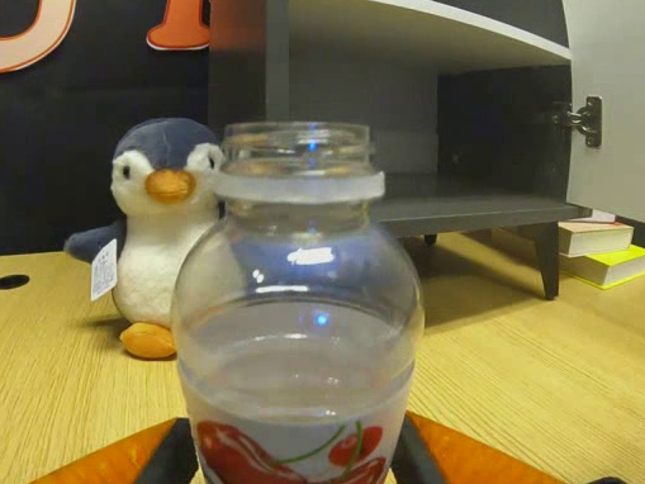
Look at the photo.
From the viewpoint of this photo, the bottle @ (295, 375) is 8.4 centimetres away.
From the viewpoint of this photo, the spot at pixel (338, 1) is 25.2 centimetres away.
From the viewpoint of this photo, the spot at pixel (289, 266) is 8.8 centimetres away.
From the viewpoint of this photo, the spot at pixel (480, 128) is 51.9 centimetres away.
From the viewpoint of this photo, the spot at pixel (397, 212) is 33.0 centimetres away.
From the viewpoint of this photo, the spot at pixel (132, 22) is 54.1 centimetres away.
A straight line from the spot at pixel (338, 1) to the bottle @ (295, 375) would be 28.9 centimetres long.
